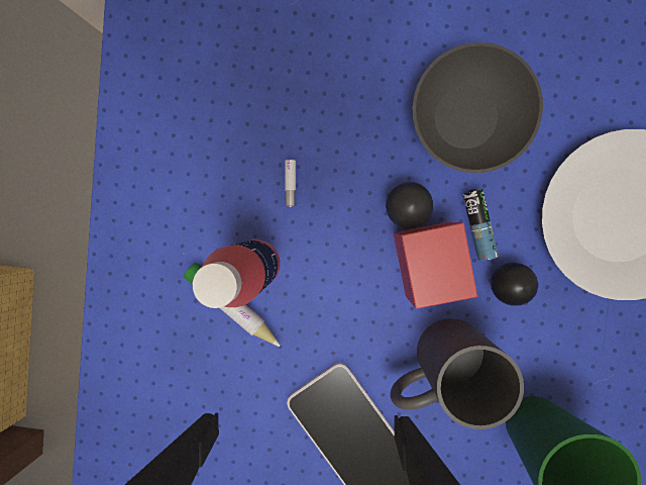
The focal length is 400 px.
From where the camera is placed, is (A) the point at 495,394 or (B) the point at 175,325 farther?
(B) the point at 175,325

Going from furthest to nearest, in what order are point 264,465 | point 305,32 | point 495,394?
point 264,465 > point 305,32 > point 495,394

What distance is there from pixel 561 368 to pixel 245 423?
0.32m

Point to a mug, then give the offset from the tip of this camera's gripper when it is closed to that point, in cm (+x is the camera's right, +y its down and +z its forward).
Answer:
(467, 380), offset (14.8, 6.7, 24.0)

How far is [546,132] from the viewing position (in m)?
0.38

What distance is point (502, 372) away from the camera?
1.123 feet

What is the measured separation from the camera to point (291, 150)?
1.275 feet

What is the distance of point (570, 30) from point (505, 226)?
0.19 metres

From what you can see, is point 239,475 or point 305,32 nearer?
point 305,32

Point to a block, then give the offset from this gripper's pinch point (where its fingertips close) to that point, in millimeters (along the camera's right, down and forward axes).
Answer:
(435, 264), offset (101, -50, 186)

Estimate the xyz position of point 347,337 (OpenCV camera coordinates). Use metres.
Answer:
(0.025, 0.095, 0.397)

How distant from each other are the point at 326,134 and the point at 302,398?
0.26 m

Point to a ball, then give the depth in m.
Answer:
(409, 205), 0.344 m

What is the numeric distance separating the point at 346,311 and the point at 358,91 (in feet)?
0.70

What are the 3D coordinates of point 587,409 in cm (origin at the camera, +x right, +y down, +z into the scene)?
(26.1, 16.4, 39.0)

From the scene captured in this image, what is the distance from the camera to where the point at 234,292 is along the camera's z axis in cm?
26.6

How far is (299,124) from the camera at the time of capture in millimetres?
387

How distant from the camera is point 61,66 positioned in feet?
4.27

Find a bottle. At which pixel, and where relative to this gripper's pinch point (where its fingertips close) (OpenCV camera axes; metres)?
(236,274), offset (-0.053, -0.046, 0.124)

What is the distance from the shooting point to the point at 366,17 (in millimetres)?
378

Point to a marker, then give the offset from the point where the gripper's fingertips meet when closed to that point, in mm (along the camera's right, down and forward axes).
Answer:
(240, 313), offset (-73, 1, 234)

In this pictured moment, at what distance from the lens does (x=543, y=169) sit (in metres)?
0.38

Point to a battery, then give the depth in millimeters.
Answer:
(290, 182), 380 millimeters
